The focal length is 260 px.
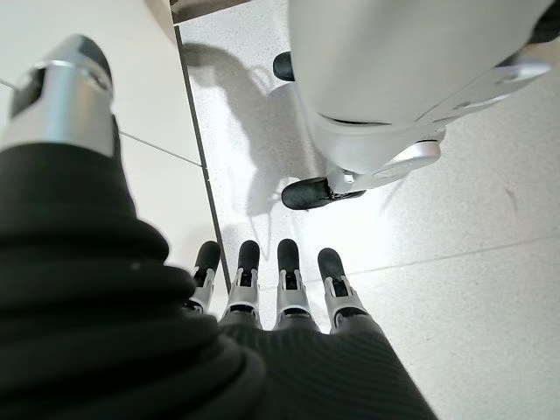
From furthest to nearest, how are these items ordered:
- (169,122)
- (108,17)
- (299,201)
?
(299,201) → (169,122) → (108,17)

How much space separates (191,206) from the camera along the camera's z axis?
0.432m

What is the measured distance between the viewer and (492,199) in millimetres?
523

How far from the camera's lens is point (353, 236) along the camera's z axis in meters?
0.555

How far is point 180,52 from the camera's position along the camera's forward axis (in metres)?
0.567

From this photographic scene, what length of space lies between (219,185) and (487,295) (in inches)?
23.47

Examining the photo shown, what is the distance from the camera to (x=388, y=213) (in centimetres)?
54.7

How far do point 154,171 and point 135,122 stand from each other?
63 mm

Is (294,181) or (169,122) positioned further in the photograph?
(294,181)

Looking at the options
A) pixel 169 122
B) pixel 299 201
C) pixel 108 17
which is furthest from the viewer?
pixel 299 201

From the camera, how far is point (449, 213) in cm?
53.3

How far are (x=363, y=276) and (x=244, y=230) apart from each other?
0.271 m

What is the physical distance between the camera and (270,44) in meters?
0.585

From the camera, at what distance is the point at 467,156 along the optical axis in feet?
1.748

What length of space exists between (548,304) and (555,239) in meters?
0.131

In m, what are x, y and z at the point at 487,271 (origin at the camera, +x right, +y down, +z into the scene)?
(0.461, 0.121, 0.519)

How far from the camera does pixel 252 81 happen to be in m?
0.588

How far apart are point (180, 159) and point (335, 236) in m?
0.350

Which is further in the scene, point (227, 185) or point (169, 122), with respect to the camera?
point (227, 185)

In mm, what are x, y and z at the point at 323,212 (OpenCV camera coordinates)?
(142, 2, 565)

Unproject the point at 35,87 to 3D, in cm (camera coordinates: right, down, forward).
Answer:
(-5.5, -3.1, 6.4)

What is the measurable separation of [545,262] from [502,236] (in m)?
0.094

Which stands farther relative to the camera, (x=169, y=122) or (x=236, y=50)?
(x=236, y=50)
